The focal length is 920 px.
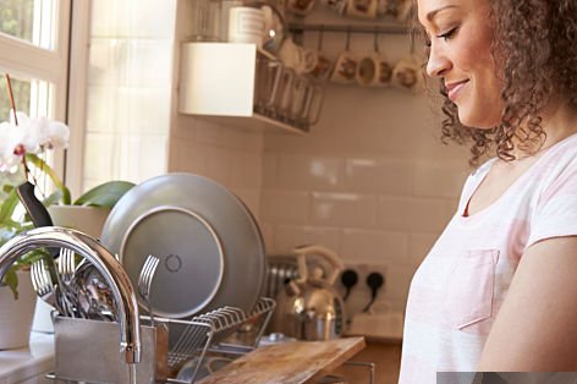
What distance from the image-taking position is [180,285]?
5.14ft

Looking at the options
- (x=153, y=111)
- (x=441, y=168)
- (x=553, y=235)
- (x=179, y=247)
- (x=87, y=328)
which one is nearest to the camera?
(x=553, y=235)

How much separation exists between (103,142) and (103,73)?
150mm

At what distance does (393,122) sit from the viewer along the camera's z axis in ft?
9.04

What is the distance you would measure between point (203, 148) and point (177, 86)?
0.24m

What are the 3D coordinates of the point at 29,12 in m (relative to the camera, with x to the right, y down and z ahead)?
(-0.53, -0.36, 1.94)

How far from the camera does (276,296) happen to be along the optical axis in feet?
7.93

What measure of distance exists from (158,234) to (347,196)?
1.27 metres

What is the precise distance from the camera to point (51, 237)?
3.13 ft

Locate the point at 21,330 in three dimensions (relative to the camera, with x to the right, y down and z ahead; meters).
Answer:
(-0.44, 0.23, 1.52)

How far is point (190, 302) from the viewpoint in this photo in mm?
1567

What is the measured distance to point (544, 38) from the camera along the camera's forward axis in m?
0.85

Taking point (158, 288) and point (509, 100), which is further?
point (158, 288)

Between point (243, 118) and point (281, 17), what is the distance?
62 cm

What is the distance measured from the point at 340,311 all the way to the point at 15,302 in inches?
39.1

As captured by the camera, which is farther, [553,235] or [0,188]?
[0,188]

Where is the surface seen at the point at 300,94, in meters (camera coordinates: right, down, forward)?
(0.03, -0.26, 2.48)

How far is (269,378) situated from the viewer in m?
1.36

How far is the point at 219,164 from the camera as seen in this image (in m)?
2.39

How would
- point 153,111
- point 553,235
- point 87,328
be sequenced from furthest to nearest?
point 153,111
point 87,328
point 553,235

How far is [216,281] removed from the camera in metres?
1.55

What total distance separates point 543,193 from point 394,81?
194 centimetres

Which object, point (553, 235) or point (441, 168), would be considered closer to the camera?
point (553, 235)
